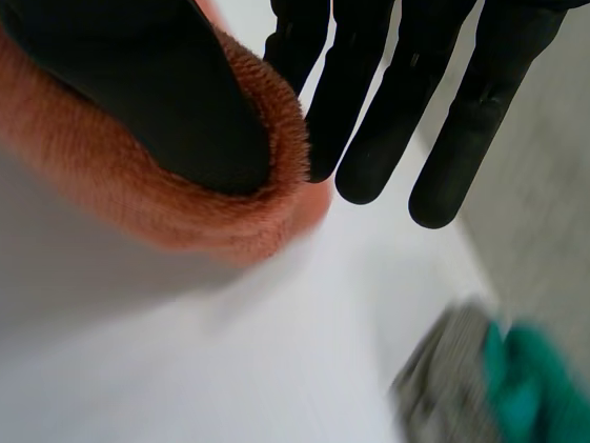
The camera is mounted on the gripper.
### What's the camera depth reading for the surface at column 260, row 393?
20.2 centimetres

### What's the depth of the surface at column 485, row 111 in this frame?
11.6 centimetres

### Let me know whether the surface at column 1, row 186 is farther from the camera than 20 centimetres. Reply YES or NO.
NO

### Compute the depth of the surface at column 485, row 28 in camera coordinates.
10.7 centimetres

